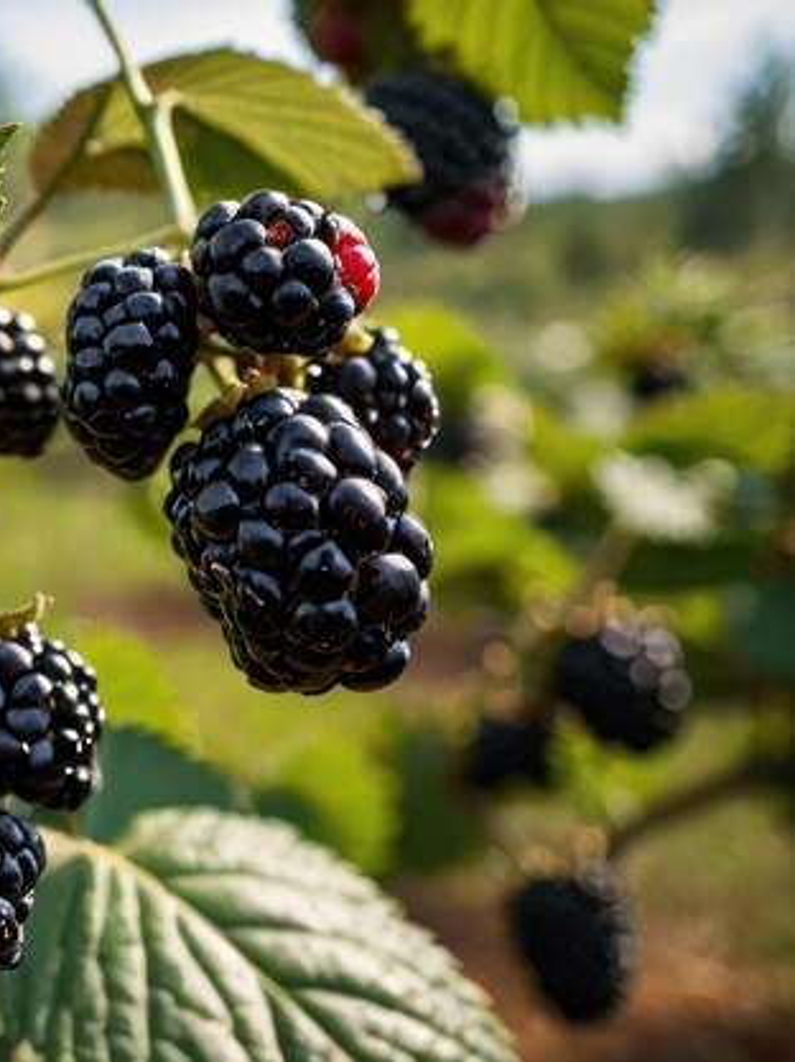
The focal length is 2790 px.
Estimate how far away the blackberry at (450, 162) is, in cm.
37.3
